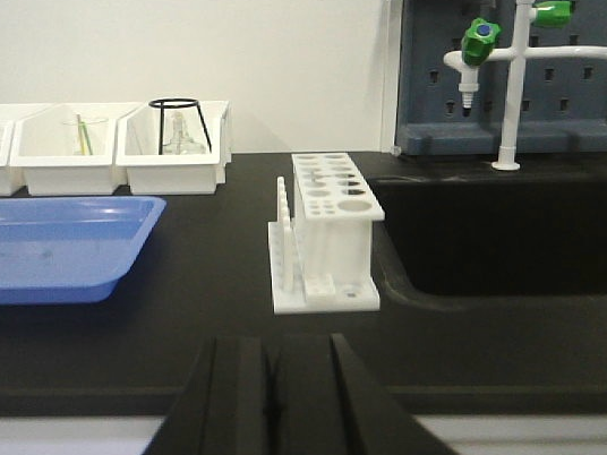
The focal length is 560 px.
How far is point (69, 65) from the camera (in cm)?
106.8
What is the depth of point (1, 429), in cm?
43.9
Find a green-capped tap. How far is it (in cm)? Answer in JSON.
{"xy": [481, 35], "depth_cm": 70.1}
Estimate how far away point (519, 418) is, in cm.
42.9
